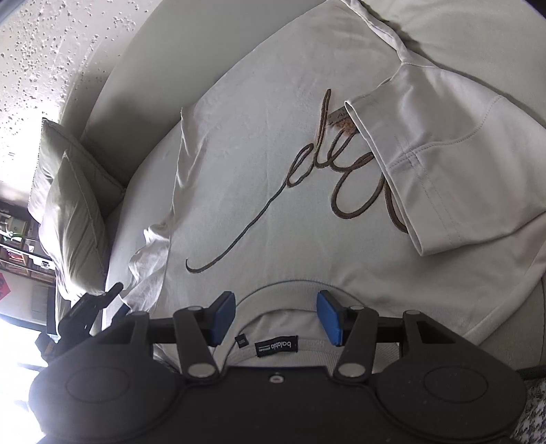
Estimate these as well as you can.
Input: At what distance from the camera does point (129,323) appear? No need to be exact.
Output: In this image, the depth of point (129,323) is roughly 8 centimetres.
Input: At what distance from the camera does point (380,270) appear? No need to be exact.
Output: In this image, the depth of point (380,270) is roughly 15 centimetres.
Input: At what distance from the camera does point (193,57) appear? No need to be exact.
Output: In this image, the depth of point (193,57) is roughly 48 centimetres.
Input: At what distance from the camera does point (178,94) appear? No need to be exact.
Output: In this image, the depth of point (178,94) is roughly 56 centimetres.
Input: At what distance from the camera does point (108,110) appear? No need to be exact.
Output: In this image, the depth of point (108,110) is roughly 61 centimetres.
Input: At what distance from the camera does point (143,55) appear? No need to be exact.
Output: In this image, the depth of point (143,55) is roughly 48 centimetres.
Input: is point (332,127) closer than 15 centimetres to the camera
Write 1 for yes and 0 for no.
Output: 0
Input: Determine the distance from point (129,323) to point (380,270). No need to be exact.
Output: From point (129,323) to point (380,270) it is 14 centimetres.
